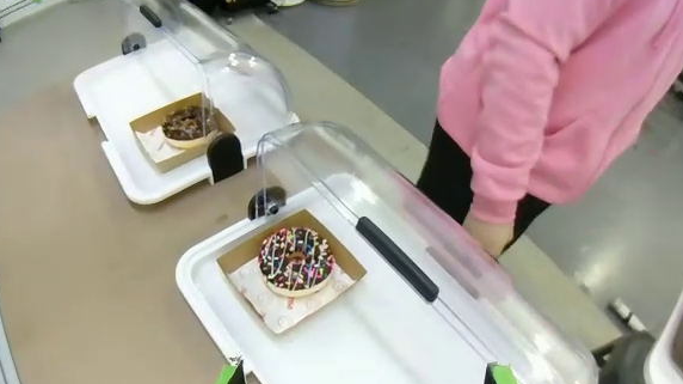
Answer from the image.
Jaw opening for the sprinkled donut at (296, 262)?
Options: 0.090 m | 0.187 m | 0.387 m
0.090 m
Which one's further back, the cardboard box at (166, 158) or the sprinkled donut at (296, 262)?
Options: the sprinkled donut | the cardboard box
the cardboard box
